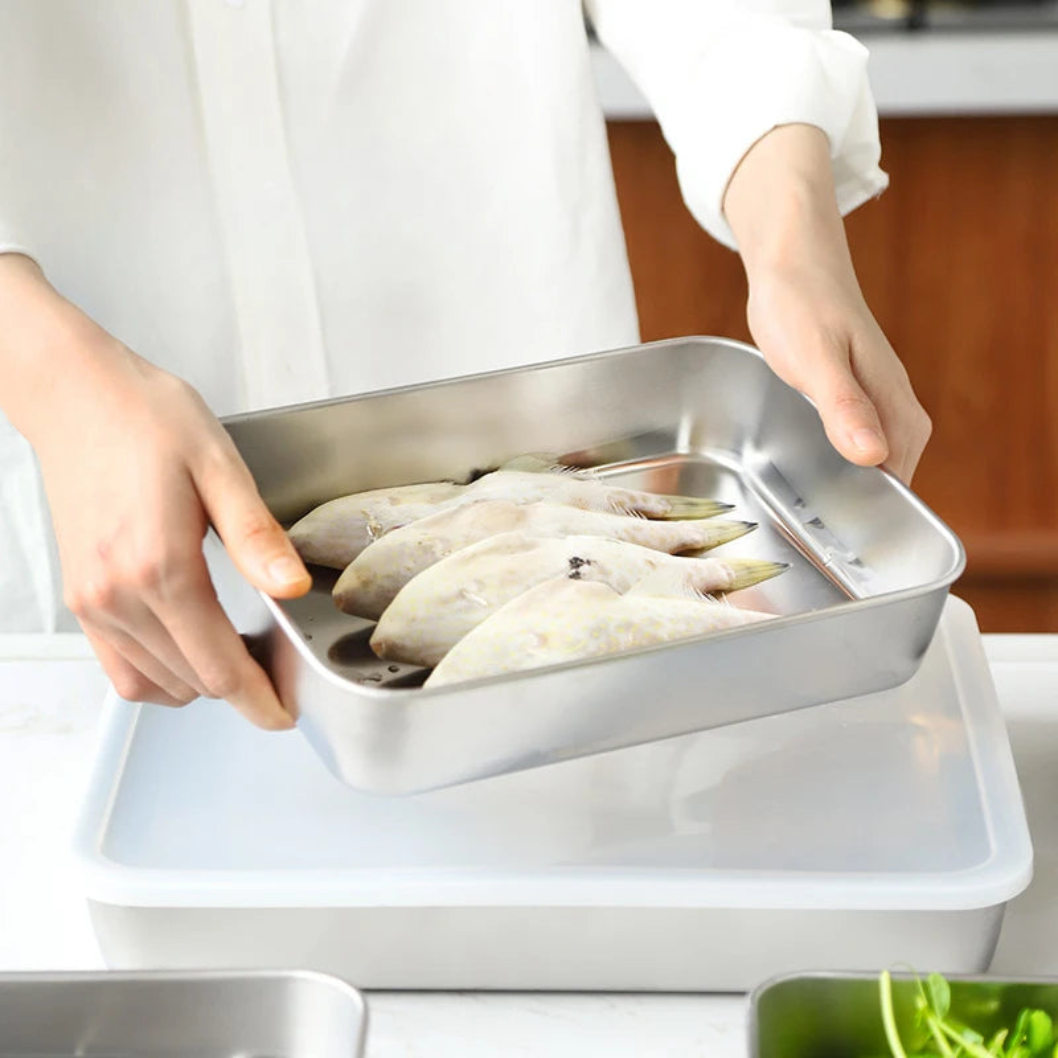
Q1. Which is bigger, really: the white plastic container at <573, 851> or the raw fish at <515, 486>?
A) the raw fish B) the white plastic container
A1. B)

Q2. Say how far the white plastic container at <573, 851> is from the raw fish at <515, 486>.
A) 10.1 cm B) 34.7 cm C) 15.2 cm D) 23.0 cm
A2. C)

